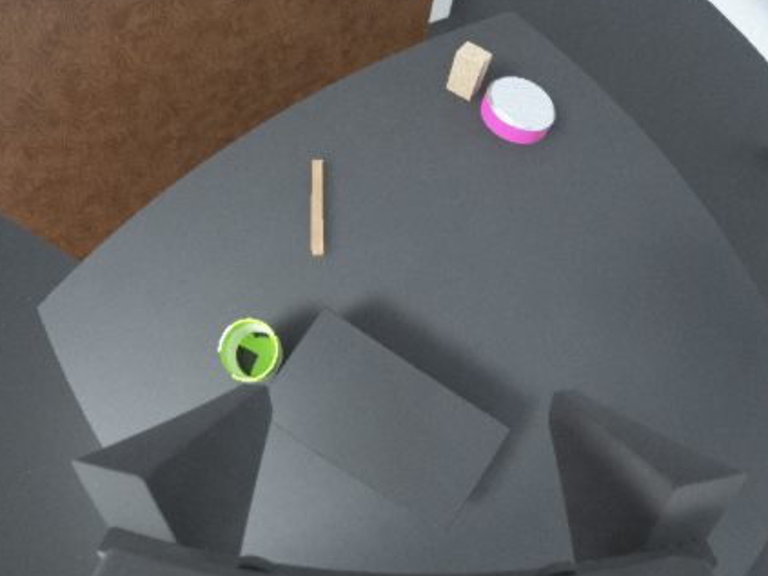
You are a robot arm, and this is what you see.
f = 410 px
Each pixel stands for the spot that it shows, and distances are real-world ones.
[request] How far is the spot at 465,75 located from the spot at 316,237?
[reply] Approx. 25.5 cm
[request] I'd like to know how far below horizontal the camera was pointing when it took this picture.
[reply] Approx. 74 degrees
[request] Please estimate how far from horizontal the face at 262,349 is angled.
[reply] Approx. 1 degree
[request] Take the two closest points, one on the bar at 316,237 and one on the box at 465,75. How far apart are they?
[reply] Approx. 18.4 cm
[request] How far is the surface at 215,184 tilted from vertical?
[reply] Approx. 90 degrees
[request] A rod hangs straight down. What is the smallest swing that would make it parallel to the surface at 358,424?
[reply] Approx. 90 degrees
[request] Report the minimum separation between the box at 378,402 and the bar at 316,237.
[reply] Approx. 6.2 cm
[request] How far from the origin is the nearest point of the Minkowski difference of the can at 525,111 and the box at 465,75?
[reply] Approx. 1.4 cm
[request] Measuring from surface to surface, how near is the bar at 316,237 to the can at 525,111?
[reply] Approx. 19.4 cm
